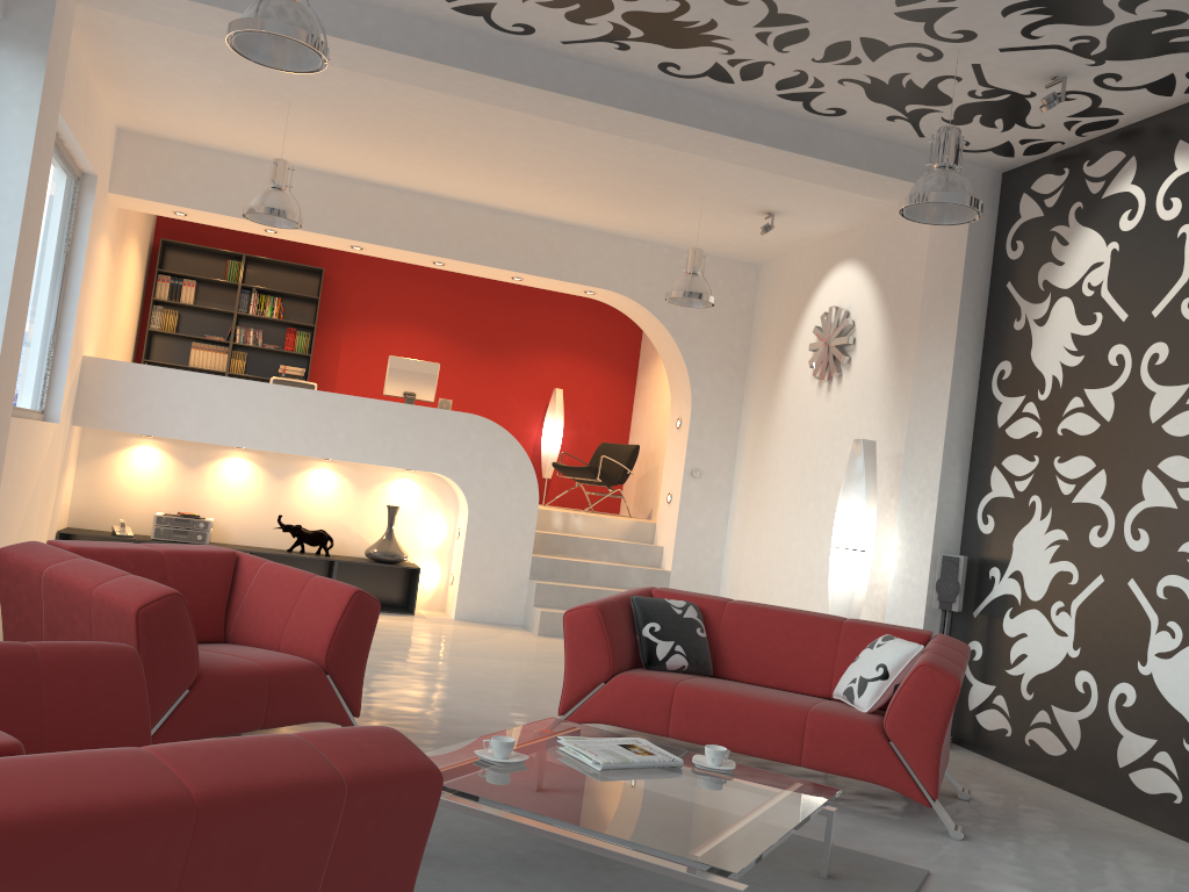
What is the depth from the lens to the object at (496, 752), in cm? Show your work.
Opposite edges: (475, 755), (527, 755)
Physical size parallel to the image plane ≈ 16.7 cm
Apparent size = 527 - 475 = 52 px
Focal length ≈ 1030 px
Distance from the camera = focal length · physical size / apparent size = 1030 · 16.7 / 52 = 330.8 cm
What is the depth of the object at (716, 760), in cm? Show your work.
Opposite edges: (692, 757), (736, 765)
Physical size parallel to the image plane ≈ 15.6 cm
Apparent size = √((736 - 692)² + (765 - 757)²) = 45 px
Distance from the camera = focal length · physical size / apparent size = 1030 · 15.6 / 45 = 357.1 cm
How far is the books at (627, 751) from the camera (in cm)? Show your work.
Opposite edges: (564, 753), (674, 754)
Physical size parallel to the image plane ≈ 38.2 cm
Apparent size = √((674 - 564)² + (754 - 753)²) = 110 px
Distance from the camera = focal length · physical size / apparent size = 1030 · 38.2 / 110 = 357.7 cm
